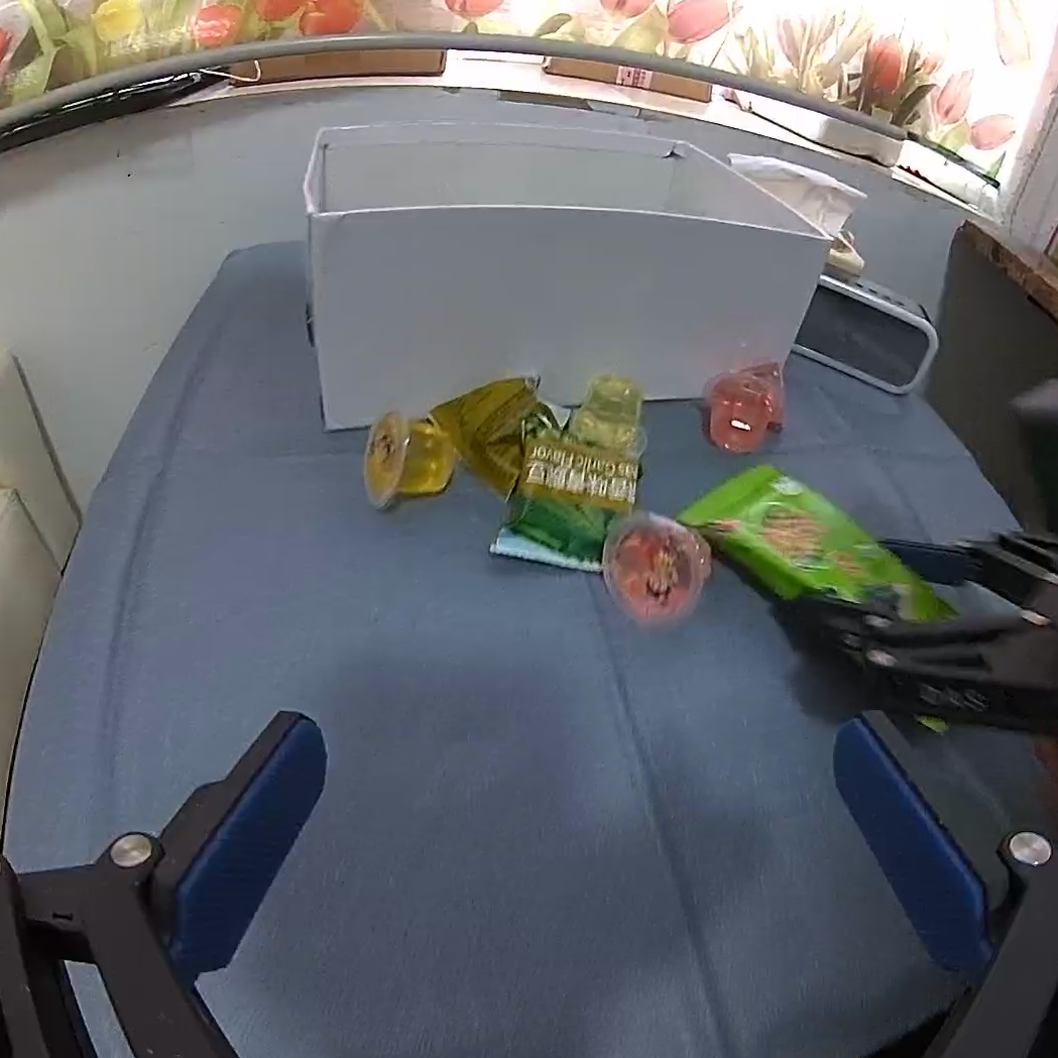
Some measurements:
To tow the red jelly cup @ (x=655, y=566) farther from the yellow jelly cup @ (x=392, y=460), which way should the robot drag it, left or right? right
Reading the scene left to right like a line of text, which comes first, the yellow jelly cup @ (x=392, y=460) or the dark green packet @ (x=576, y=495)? the yellow jelly cup
